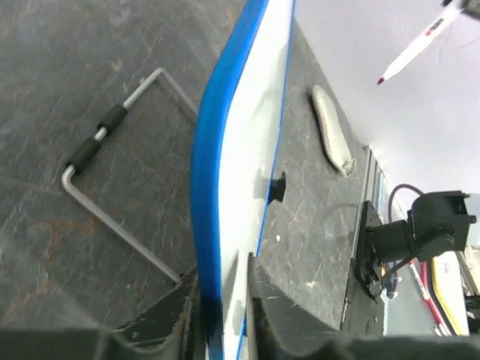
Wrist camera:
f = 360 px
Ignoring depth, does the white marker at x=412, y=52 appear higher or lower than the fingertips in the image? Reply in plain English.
The white marker at x=412, y=52 is higher in the image.
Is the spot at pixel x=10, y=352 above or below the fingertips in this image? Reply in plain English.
The spot at pixel x=10, y=352 appears below the fingertips in the image.
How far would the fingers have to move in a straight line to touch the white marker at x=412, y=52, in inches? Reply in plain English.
Straight-line range from the fingertips to the white marker at x=412, y=52: 8.9 in.
